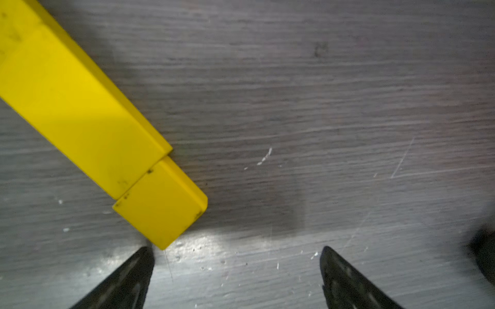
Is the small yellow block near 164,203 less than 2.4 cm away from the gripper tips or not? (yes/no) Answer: no
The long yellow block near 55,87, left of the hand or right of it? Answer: left
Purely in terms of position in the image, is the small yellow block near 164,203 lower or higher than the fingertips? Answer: higher
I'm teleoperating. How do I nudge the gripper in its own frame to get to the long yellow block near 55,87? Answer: left 7.0 cm, up 8.0 cm, forward 0.5 cm
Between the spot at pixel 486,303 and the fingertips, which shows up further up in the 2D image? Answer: the fingertips
